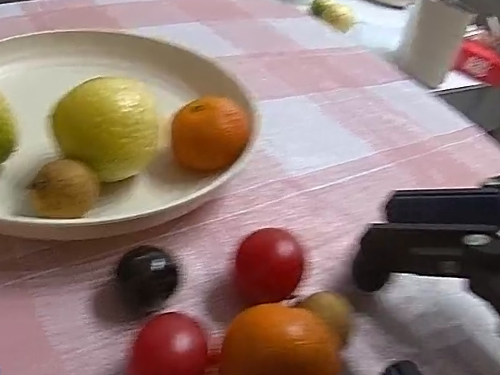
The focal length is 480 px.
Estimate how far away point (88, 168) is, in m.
0.211
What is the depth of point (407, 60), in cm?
68.4
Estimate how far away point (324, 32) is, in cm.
48.0
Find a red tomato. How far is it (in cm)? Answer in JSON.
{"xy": [270, 255], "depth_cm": 17.7}
